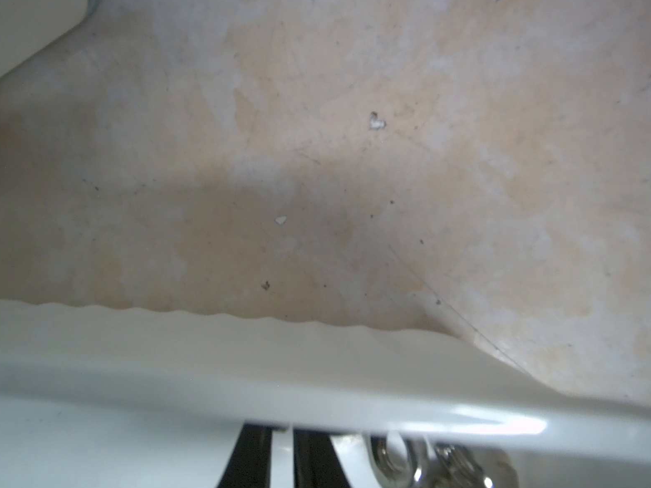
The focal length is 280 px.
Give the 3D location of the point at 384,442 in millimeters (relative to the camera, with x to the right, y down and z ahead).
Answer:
(21, 68, 106)

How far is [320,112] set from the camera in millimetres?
98

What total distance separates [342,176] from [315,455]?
77 mm

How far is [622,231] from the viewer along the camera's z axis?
107 millimetres

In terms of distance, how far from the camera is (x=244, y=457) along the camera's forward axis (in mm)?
63

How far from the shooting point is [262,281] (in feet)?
0.330

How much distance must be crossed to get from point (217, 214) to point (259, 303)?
0.114ft

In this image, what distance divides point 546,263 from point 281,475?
0.118 meters

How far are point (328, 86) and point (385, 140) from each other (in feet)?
0.086

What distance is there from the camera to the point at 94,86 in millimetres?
92

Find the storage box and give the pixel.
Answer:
(203, 384)

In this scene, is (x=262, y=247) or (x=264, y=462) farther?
(x=262, y=247)

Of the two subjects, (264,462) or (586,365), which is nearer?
(264,462)

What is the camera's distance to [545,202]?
105mm

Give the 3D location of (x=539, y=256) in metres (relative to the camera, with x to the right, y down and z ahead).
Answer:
(0.072, 0.004, 0.106)

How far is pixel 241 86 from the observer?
9.6 cm

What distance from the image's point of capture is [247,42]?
0.311ft
